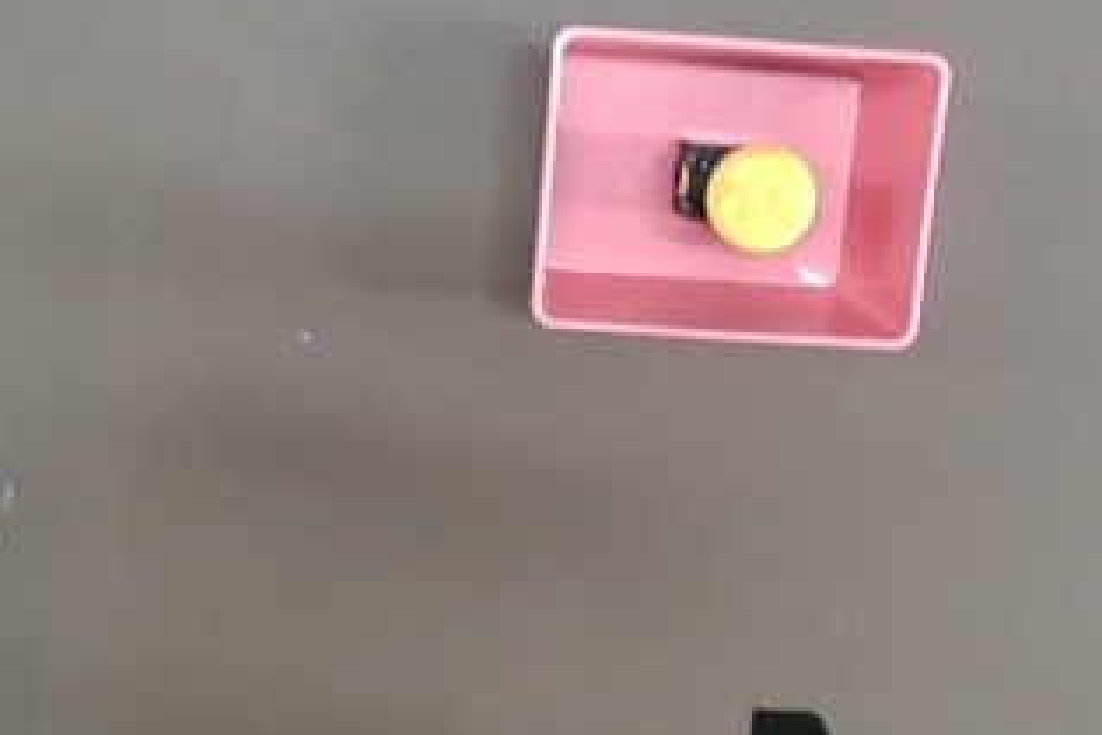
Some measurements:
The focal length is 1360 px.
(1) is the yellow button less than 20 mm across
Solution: No.
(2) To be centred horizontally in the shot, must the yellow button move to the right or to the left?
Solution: left
